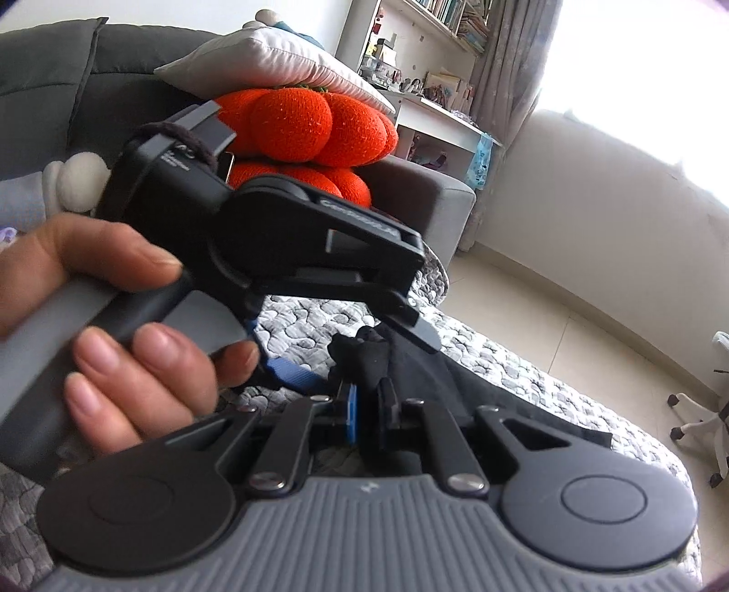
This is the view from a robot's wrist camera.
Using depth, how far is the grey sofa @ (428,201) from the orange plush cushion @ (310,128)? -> 28.0 cm
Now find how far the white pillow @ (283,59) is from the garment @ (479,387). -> 53.7 cm
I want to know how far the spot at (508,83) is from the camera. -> 161.4 cm
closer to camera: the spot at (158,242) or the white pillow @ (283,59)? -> the spot at (158,242)
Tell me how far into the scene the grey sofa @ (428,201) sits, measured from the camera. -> 63.5 cm
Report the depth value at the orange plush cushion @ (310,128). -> 45.6 cm
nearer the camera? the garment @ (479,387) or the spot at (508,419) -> the spot at (508,419)
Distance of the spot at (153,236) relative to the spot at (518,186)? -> 221.8 cm
